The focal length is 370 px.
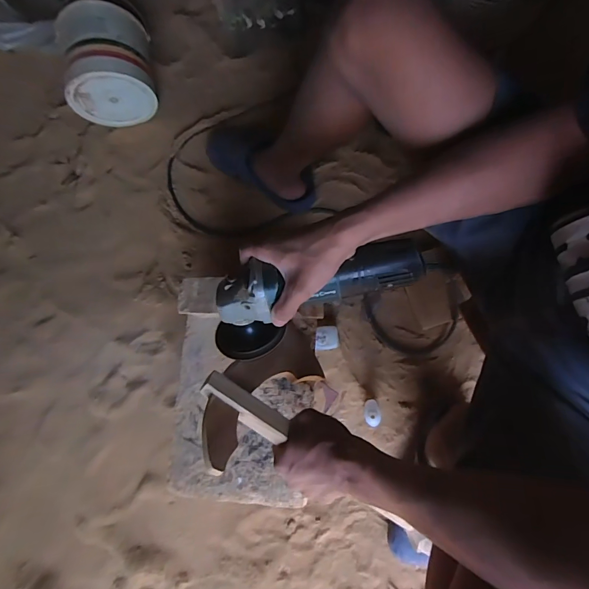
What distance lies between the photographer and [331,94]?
42.9 centimetres

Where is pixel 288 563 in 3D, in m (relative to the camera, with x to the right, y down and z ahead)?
(-0.004, 0.451, 0.666)

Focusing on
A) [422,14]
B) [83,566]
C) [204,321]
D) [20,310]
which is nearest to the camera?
[422,14]

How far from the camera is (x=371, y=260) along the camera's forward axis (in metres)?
0.42

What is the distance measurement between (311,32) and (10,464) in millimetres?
1149

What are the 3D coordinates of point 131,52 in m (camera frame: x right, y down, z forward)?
(-0.341, -0.520, 0.783)

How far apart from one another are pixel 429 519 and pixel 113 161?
0.92 m

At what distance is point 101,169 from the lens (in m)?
0.88

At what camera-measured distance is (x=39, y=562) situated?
0.72 meters

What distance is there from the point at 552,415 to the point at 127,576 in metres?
0.72

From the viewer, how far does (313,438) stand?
43.3cm

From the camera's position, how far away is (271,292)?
423 mm

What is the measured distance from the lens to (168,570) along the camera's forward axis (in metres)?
0.69

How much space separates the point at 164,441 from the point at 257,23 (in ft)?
3.04

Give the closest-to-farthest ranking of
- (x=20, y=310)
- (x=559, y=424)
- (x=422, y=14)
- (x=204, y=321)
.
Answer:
1. (x=422, y=14)
2. (x=559, y=424)
3. (x=204, y=321)
4. (x=20, y=310)

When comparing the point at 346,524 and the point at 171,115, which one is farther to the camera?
the point at 171,115

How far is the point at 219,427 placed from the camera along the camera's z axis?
0.42 meters

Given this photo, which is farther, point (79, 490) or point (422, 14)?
point (79, 490)

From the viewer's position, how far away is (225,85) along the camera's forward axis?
35.17 inches

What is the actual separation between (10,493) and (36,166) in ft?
2.25

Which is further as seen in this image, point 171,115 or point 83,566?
point 171,115

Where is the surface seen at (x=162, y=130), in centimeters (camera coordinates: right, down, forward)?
(-31.6, -40.6, 90.8)

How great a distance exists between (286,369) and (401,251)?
222mm
